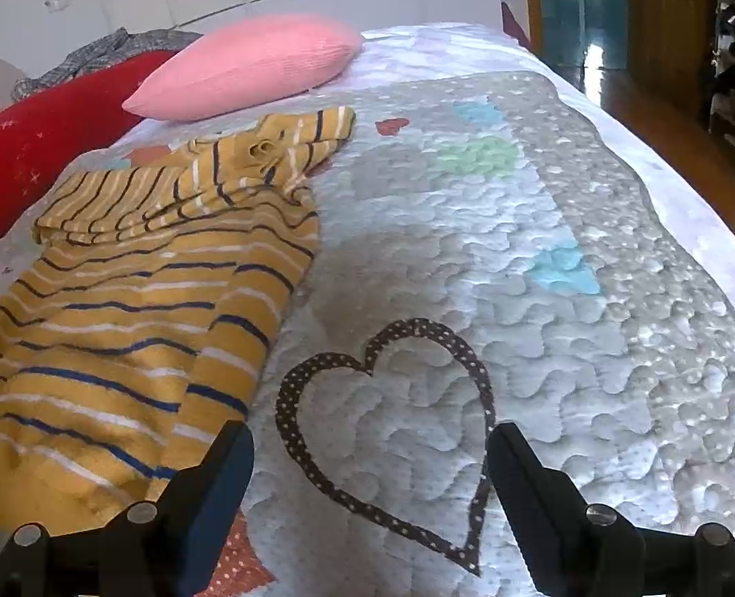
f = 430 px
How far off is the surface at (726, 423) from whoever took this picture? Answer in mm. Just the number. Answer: 144
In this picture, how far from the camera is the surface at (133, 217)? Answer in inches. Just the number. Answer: 14.7
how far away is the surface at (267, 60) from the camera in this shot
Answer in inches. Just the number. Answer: 23.4
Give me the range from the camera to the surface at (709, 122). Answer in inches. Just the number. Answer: 61.7
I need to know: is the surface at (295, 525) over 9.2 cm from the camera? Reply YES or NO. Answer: YES
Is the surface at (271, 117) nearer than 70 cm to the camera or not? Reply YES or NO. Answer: YES
